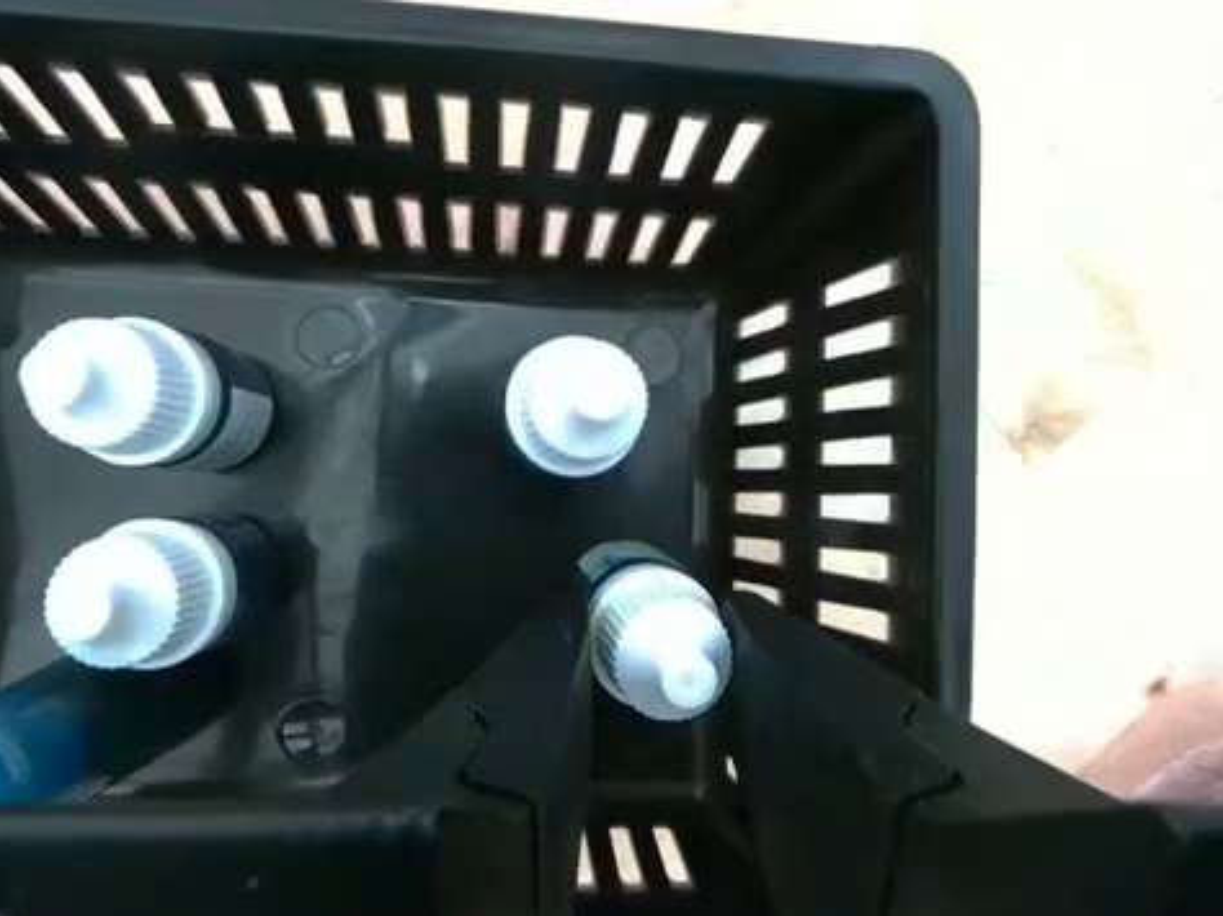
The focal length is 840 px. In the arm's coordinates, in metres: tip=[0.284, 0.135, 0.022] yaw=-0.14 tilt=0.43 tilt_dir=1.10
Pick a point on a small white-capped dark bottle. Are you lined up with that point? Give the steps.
Small white-capped dark bottle: pixel (651, 633)
Spot straight below the gripper: (652, 619)
Offset right in the image ≈ -0.005 m
Offset up in the image ≈ 0.000 m
Image right, in the arm's axes = (cos(yaw), sin(yaw)) = (cos(-0.14), sin(-0.14)) = (0.990, -0.140)
Image up, in the arm's axes = (-sin(yaw), cos(yaw)) = (0.140, 0.990)
Move = offset right × image right + offset up × image up = -0.005 × (0.990, -0.140) + 0.000 × (0.140, 0.990) = (-0.005, 0.001) m
New position = tip + move = (0.284, 0.135) + (-0.005, 0.001) = (0.279, 0.136) m
Distance to move = √((-0.005)² + 0.001²) = 0.005 m
Lined up (within 0.02 m)? 0.005 < 0.02, so yes
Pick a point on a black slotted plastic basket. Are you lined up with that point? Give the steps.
Black slotted plastic basket: pixel (839, 388)
Spot straight below the gripper: (652, 619)
Offset right in the image ≈ 0.028 m
Offset up in the image ≈ 0.031 m
Image right, in the arm's axes = (cos(yaw), sin(yaw)) = (cos(-0.14), sin(-0.14)) = (0.990, -0.140)
Image up, in the arm's axes = (-sin(yaw), cos(yaw)) = (0.140, 0.990)
Move = offset right × image right + offset up × image up = 0.028 × (0.990, -0.140) + 0.031 × (0.140, 0.990) = (0.032, 0.027) m
New position = tip + move = (0.284, 0.135) + (0.032, 0.027) = (0.316, 0.162) m
Distance to move = √(0.032² + 0.027²) = 0.042 m
Lined up (within 0.02 m)? 0.042 ≥ 0.02, so no
